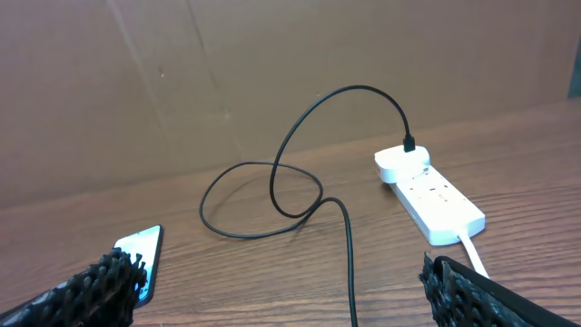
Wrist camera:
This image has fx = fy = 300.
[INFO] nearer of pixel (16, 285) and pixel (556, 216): Pixel (556, 216)
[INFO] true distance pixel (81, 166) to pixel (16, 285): 0.323 metres
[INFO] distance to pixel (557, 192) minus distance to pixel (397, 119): -0.252 metres
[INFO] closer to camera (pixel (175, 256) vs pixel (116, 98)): Pixel (175, 256)
